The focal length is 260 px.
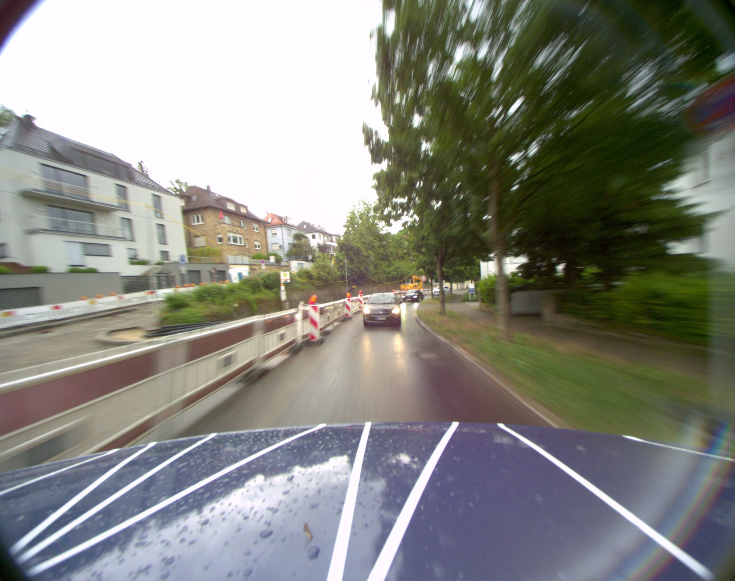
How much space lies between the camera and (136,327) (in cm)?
1318

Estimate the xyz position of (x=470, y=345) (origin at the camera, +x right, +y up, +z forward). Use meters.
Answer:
(2.57, -1.31, 6.56)

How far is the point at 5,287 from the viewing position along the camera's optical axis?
15.8 m

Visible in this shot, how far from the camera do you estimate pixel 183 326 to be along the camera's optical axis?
13325 millimetres

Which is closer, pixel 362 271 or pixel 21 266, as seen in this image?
pixel 21 266

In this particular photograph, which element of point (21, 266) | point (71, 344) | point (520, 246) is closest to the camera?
point (520, 246)

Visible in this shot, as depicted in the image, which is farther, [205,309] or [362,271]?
[362,271]

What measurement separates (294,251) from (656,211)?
49876mm

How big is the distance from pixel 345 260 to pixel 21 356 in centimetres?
2953

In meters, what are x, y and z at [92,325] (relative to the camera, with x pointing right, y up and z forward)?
(-17.15, -2.00, 16.00)

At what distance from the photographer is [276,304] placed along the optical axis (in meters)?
22.2

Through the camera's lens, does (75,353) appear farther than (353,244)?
No

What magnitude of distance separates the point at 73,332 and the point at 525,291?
79.0 feet

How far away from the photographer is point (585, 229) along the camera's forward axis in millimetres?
7727

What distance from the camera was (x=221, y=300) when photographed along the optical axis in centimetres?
1681

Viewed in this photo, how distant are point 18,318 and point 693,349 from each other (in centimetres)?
2818

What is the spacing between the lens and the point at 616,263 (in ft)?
23.8

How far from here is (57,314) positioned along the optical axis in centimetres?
1644

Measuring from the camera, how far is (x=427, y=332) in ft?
31.6

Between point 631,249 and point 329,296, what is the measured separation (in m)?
28.7

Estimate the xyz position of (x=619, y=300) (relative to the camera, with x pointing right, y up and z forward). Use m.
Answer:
(6.63, -0.19, 6.82)

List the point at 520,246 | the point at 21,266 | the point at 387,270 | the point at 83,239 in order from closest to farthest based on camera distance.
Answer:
the point at 520,246, the point at 21,266, the point at 83,239, the point at 387,270

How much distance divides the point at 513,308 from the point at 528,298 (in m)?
0.77
